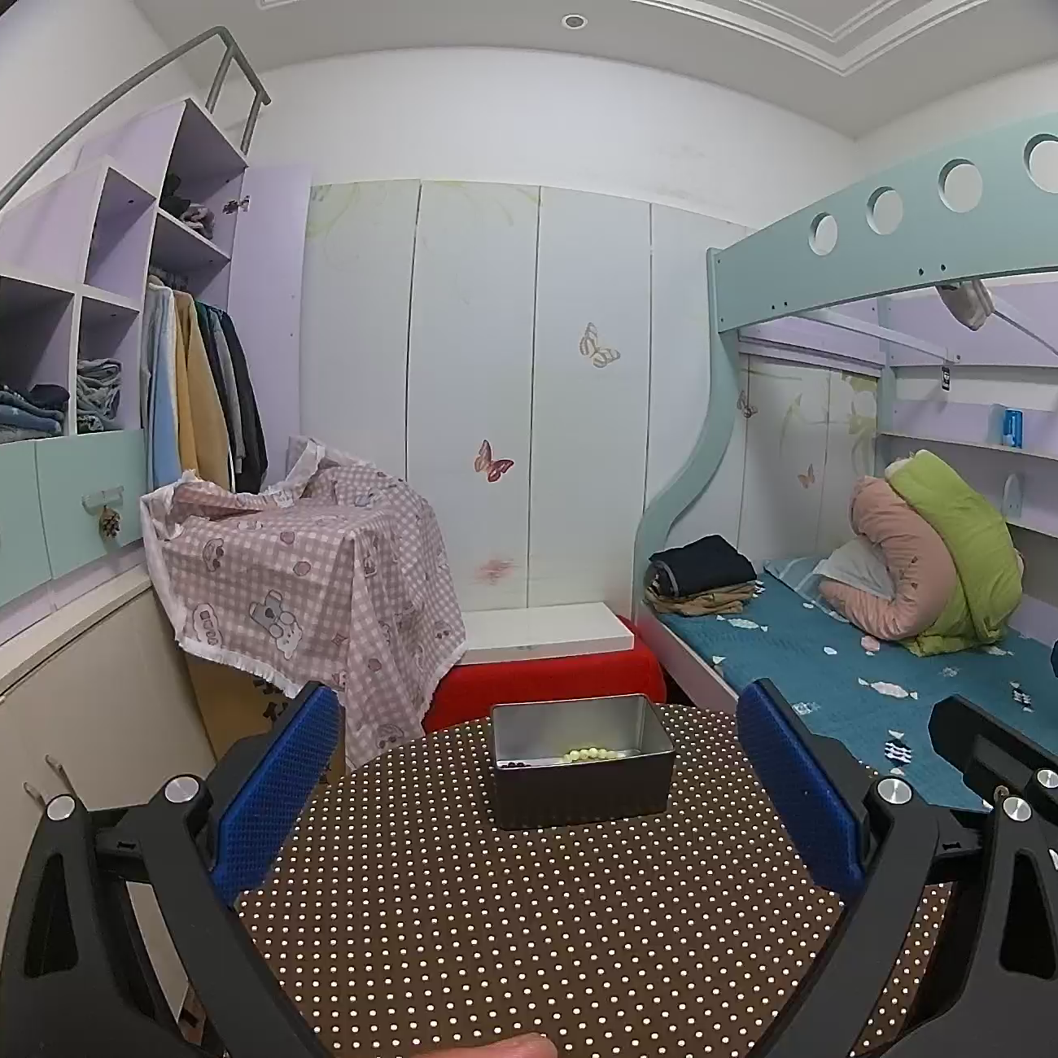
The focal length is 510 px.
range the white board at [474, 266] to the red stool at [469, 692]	4 feet
